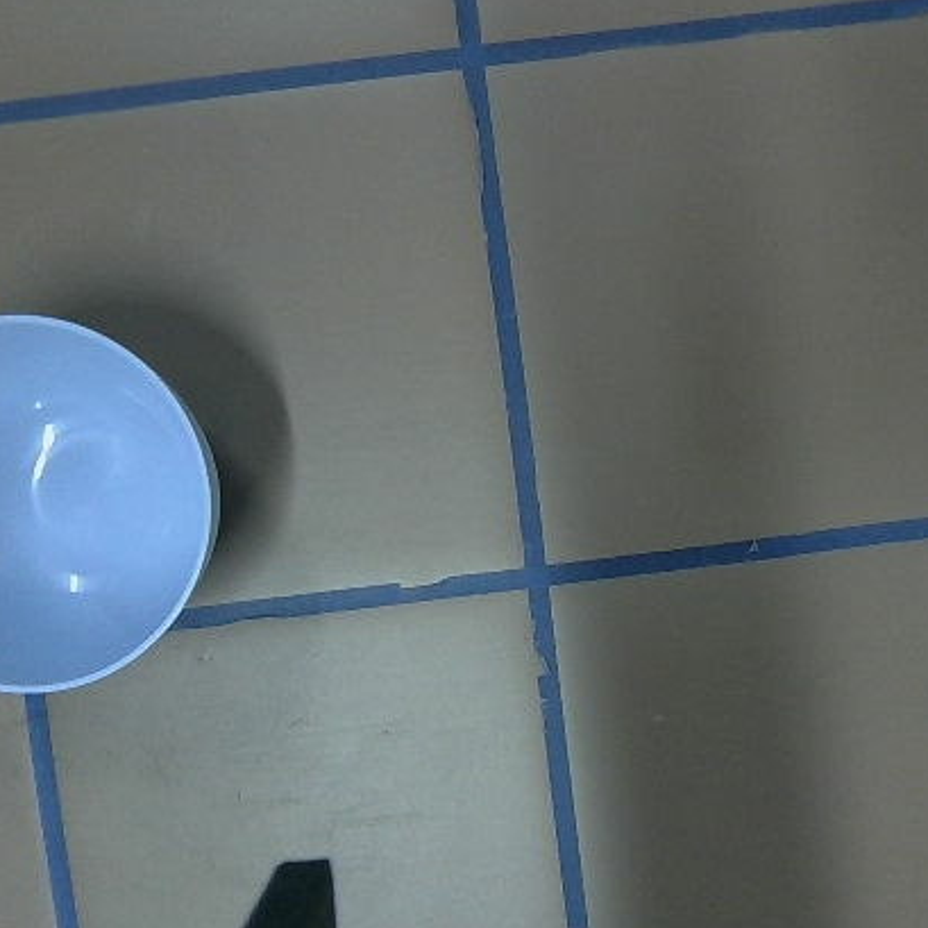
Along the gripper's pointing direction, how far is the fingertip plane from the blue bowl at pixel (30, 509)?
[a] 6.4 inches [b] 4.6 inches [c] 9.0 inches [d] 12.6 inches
[d] 12.6 inches
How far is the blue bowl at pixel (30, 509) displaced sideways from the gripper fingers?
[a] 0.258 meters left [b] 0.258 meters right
[a] 0.258 meters left
